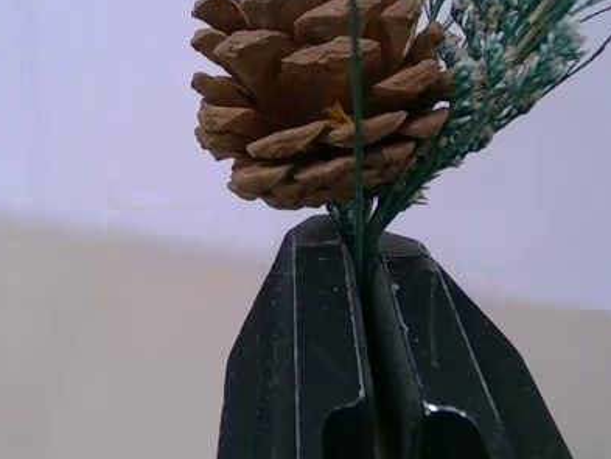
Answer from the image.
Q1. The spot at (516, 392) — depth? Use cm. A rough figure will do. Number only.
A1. 7

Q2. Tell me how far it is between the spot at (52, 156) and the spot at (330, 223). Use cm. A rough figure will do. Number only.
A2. 65

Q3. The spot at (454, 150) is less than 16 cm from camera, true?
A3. Yes.

